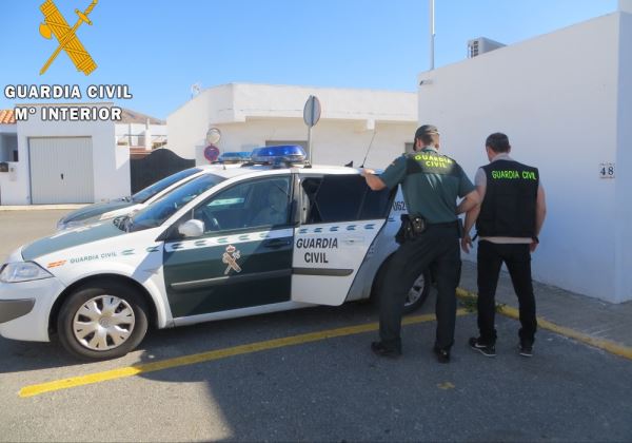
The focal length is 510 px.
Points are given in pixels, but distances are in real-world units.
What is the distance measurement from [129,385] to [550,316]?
13.0 ft

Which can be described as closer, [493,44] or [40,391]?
[40,391]

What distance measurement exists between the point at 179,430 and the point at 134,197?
5.82m

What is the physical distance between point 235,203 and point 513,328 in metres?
2.87

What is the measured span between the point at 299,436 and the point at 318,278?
1.74 meters

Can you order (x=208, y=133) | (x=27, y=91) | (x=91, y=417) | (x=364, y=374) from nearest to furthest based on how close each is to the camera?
(x=91, y=417)
(x=364, y=374)
(x=208, y=133)
(x=27, y=91)

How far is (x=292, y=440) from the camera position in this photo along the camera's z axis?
9.68 feet

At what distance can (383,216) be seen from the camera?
4.91 metres

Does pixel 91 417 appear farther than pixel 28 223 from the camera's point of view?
No

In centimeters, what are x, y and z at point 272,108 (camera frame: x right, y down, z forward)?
(-153, -396, 1778)

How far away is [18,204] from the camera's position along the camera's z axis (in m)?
19.8

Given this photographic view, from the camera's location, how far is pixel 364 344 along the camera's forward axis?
438 centimetres

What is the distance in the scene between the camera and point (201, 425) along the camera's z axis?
3096 mm

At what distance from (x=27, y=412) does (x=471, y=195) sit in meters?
3.50

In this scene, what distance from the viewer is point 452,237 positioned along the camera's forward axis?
4.02 metres

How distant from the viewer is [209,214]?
4.36 m

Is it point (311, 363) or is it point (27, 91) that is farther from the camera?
point (27, 91)

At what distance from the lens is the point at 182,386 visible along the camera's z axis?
3.60 m

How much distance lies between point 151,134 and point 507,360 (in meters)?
34.0

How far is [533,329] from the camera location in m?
4.16

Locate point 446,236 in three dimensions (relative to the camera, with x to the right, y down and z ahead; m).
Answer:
(1.02, 0.12, 4.00)

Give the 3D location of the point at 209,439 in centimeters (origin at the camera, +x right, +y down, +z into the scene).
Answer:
(-62, 126, 296)

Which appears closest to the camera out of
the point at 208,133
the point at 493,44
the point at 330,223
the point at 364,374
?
the point at 364,374
